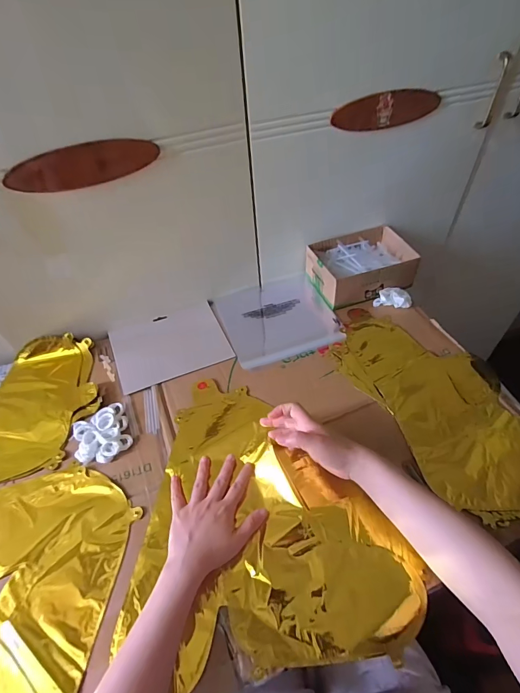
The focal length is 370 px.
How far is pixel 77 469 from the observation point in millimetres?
520

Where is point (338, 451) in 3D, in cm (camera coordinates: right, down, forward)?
(9.3, 12.4, 41.4)

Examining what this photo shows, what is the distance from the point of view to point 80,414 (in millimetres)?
581

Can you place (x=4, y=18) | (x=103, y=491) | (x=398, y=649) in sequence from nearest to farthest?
(x=398, y=649)
(x=103, y=491)
(x=4, y=18)

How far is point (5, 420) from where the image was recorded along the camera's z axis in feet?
1.901

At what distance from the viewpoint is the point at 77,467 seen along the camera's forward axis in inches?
20.53

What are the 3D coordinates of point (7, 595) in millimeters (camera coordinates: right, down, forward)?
(-295, 293, 419)

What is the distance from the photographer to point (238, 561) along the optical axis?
429mm

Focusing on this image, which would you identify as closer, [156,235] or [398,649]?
[398,649]

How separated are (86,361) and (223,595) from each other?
1.492ft

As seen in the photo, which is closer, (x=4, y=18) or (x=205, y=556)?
(x=205, y=556)

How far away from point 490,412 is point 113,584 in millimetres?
574

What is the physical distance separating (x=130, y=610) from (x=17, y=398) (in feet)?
1.297

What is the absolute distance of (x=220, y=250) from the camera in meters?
0.744

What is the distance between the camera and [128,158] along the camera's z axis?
540 millimetres

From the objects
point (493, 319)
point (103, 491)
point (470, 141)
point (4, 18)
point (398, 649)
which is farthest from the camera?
point (493, 319)

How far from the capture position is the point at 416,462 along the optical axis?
0.492m

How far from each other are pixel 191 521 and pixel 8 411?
14.54 inches

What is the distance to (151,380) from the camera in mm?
623

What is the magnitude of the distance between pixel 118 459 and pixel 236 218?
48.2 cm

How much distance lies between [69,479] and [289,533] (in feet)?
1.028

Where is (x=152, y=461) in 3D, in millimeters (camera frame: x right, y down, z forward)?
(-153, 168, 524)

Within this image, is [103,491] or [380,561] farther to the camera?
[103,491]
